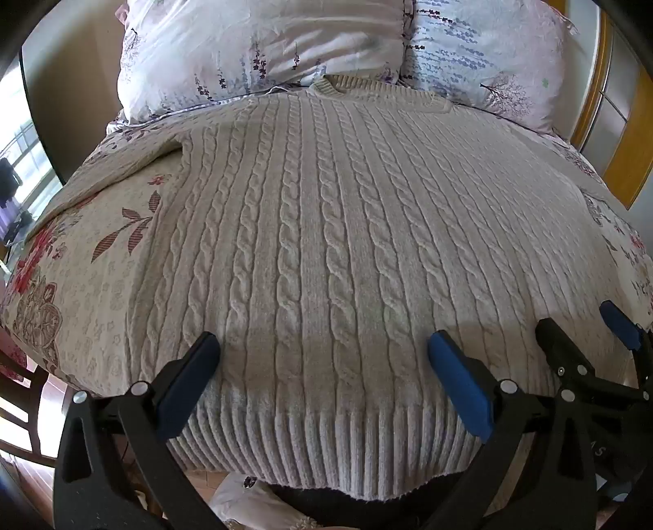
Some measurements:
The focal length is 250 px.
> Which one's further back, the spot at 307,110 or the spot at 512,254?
The spot at 307,110.
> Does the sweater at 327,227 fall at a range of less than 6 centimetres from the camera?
Nope.
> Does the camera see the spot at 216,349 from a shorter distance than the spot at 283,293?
Yep.
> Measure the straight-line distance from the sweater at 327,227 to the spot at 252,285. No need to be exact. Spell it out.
Six centimetres.
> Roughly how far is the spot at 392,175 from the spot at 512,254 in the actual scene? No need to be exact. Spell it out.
Eleven centimetres.
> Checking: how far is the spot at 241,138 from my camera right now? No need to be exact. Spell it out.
Twenty-two centimetres.
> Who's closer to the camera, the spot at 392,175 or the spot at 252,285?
The spot at 252,285.
